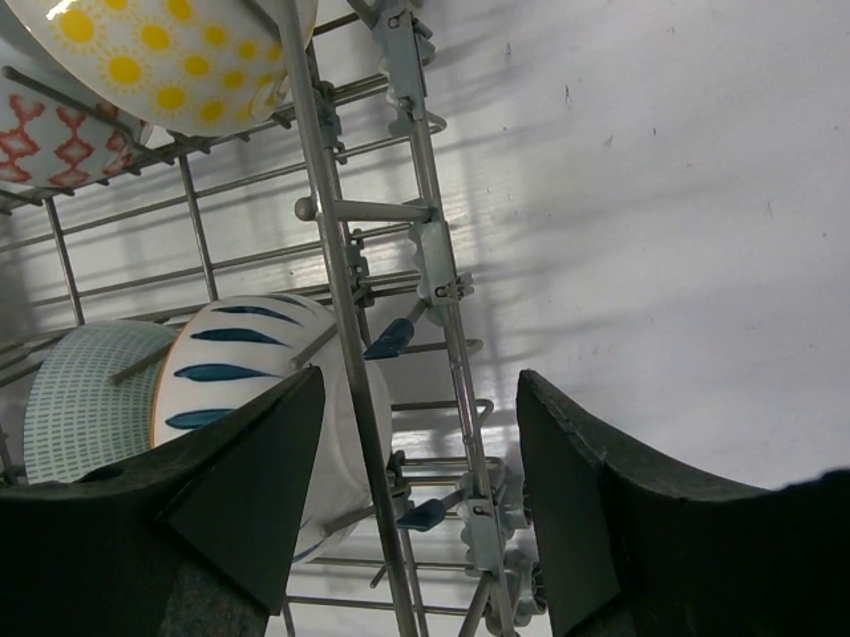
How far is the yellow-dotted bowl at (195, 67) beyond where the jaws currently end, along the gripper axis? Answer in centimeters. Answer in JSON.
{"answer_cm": 9.5}

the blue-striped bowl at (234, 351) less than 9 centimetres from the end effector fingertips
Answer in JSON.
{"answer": true}

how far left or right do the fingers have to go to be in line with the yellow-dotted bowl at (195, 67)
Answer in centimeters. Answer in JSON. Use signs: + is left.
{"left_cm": 7.7}

